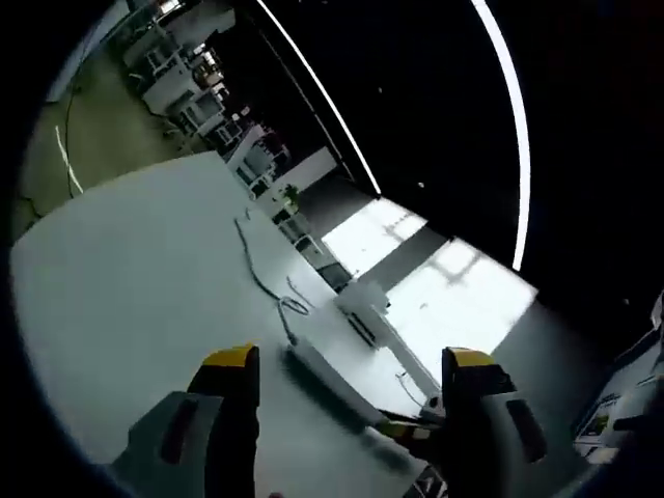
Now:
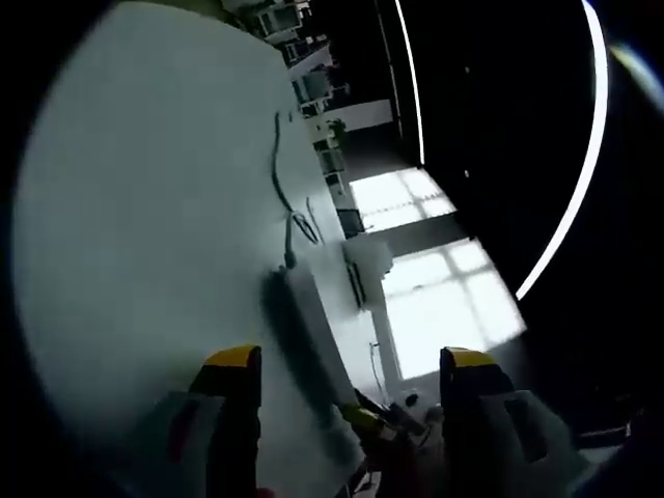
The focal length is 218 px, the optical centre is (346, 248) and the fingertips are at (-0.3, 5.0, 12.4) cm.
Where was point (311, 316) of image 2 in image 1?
[325, 371]
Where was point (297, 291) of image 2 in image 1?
[308, 358]
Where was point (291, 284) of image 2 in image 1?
[301, 355]
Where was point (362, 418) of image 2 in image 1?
[394, 428]
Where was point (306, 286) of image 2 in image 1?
[312, 353]
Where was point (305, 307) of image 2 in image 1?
[317, 365]
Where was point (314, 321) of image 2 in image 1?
[328, 373]
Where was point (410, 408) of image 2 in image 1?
[435, 408]
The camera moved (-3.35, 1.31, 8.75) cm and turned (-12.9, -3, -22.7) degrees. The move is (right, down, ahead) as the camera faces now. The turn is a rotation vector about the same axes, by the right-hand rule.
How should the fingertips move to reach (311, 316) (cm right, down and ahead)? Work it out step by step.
Same point in image 1: (325, 371)
Lens distortion: too large to triangulate
Estimated depth ≈ 20.6 cm
Right of the camera ≈ -3.5 cm
Down from the camera ≈ 6.7 cm
From the fingertips = (right, down, depth) - fingertips = (-3.5, 6.7, 20.6) - (-0.3, 5.0, 12.4) = (-3.2, 1.7, 8.2) cm
Between the fingers? no
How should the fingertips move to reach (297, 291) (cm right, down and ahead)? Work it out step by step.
Same point in image 1: (308, 358)
Lens distortion: too large to triangulate
Estimated depth ≈ 20.1 cm
Right of the camera ≈ -4.7 cm
Down from the camera ≈ 4.0 cm
From the fingertips = (right, down, depth) - fingertips = (-4.7, 4.0, 20.1) - (-0.3, 5.0, 12.4) = (-4.4, -1.0, 7.7) cm
Between the fingers? no
